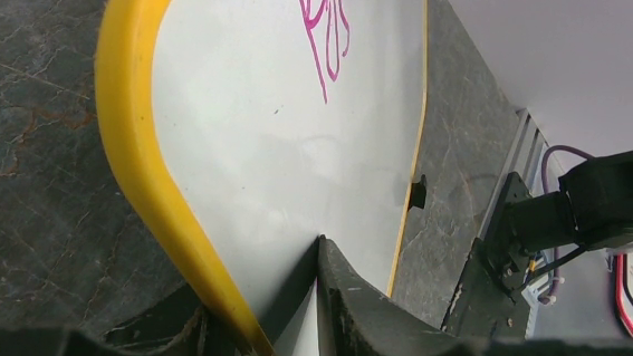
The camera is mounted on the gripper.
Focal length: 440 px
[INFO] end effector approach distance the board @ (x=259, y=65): 8 millimeters.
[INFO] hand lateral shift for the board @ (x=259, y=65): Left by 3 millimeters.
